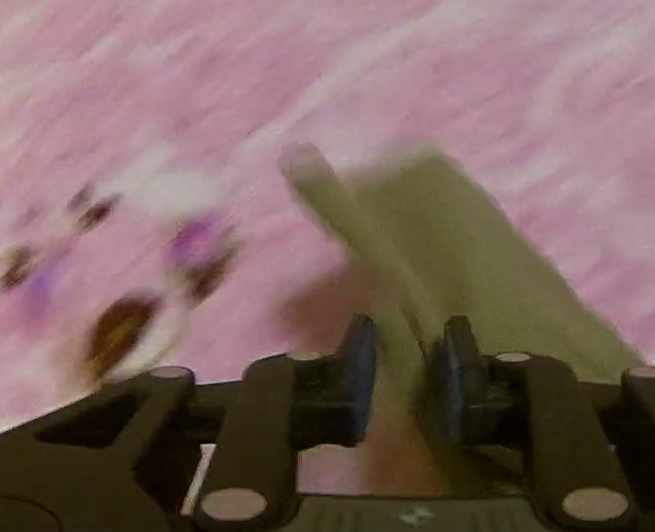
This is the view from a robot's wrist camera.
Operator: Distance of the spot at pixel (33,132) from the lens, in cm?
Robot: 37
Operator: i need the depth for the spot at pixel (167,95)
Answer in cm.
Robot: 37
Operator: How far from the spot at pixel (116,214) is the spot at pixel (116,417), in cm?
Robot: 26
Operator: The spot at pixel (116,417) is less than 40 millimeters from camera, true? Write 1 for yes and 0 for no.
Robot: 0
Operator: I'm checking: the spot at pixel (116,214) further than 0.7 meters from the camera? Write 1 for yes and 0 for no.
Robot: 0
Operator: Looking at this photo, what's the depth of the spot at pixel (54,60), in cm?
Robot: 40
